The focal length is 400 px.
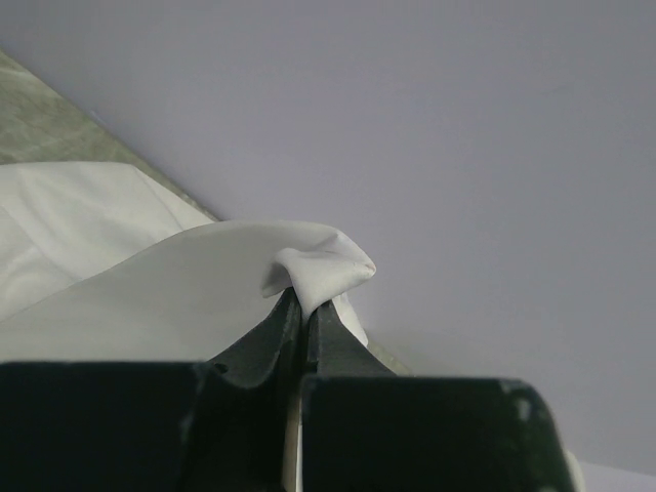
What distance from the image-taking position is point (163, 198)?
1.237ft

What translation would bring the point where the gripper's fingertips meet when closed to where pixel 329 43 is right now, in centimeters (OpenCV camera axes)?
(0.8, -12.9, 6.7)

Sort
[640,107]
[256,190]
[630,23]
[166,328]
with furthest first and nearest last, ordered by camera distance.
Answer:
[256,190]
[166,328]
[640,107]
[630,23]

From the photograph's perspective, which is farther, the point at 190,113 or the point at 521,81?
the point at 190,113

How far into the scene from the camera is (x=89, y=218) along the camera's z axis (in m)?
0.326

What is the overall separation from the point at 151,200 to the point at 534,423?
1.251 feet

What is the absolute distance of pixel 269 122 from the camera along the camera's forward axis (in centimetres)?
28.2

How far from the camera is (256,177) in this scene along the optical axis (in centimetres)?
34.3

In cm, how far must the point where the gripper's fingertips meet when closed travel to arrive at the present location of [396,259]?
24.1

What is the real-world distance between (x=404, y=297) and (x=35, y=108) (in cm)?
37.6

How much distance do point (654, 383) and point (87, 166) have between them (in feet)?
1.920

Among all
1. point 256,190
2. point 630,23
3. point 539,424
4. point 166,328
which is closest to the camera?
point 539,424

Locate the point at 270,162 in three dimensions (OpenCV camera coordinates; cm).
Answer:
(-4.5, -6.9, 32.0)

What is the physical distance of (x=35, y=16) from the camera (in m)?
0.271

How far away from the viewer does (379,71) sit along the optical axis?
0.723ft

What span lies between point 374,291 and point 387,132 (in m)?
0.232

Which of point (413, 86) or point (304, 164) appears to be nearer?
point (413, 86)

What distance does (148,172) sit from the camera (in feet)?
1.224

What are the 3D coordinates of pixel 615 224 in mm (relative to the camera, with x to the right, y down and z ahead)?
(186, -15, 255)

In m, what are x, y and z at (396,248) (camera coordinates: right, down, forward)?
(0.063, 0.000, 0.363)

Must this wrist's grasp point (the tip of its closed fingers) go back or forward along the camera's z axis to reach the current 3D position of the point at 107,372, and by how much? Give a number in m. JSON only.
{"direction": "back", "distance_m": 0.116}

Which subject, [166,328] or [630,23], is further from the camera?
[166,328]

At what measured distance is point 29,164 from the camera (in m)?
0.301

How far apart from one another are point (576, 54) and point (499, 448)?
0.208 metres

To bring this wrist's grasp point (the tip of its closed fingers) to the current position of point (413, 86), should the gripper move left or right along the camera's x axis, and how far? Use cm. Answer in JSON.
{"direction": "right", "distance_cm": 5.4}

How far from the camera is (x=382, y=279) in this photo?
42.0 cm

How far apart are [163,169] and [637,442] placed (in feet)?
2.399
